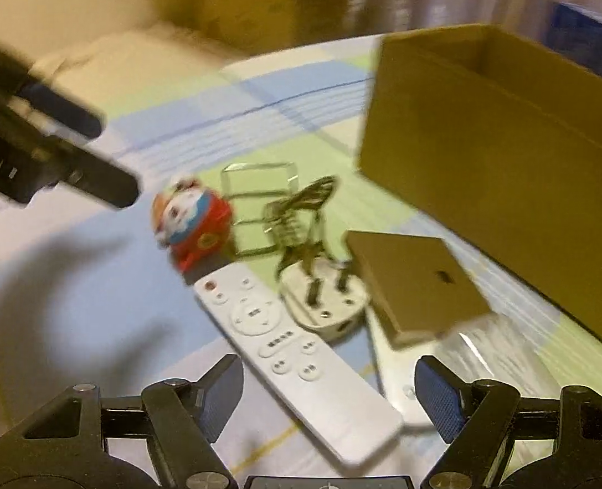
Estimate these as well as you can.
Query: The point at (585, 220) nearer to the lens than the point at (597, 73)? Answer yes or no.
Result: Yes
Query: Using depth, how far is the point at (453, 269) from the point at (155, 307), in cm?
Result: About 19.9 centimeters
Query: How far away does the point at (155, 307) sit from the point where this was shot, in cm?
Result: About 24.5 centimeters
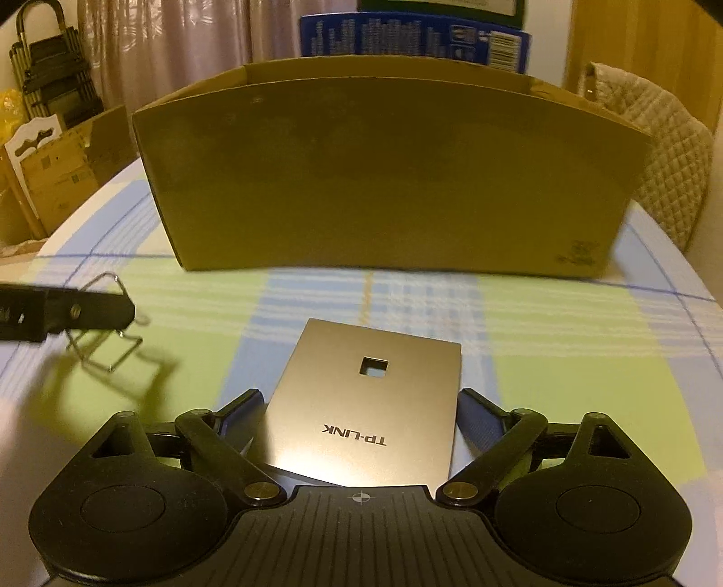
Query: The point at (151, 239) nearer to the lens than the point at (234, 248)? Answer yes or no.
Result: No
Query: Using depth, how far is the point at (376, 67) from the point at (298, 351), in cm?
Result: About 31.0 centimeters
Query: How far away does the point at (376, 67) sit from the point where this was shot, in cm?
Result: About 28.8 centimeters
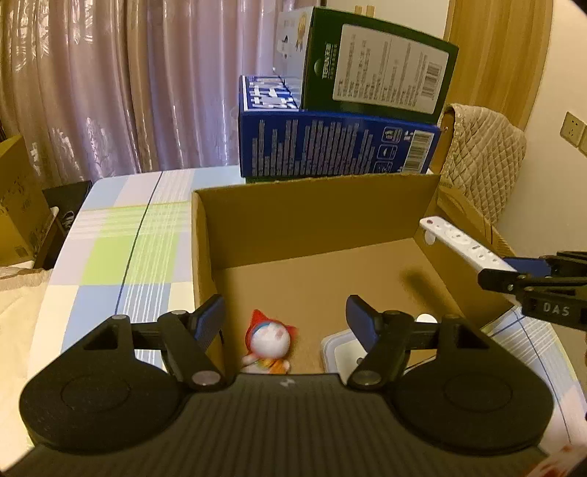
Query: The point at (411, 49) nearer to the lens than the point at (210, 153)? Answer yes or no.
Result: Yes
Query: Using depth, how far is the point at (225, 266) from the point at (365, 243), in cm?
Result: About 20.5 centimeters
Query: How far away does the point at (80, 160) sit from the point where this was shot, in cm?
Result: About 116.5 centimeters
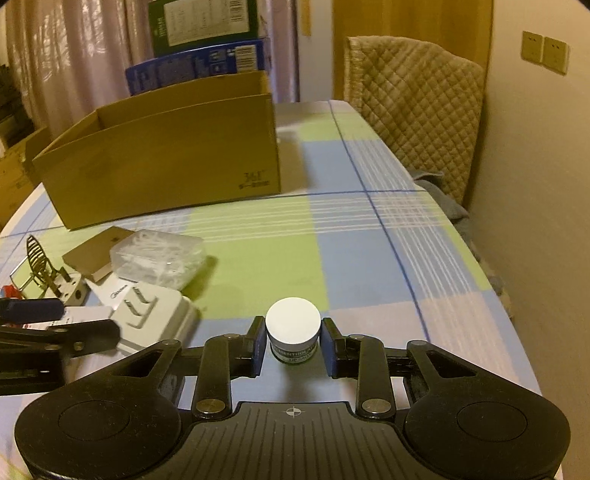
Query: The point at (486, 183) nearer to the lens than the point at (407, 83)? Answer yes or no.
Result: No
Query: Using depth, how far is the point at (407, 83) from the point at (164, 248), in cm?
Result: About 68.4 centimeters
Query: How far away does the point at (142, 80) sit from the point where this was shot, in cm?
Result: About 43.6 centimeters
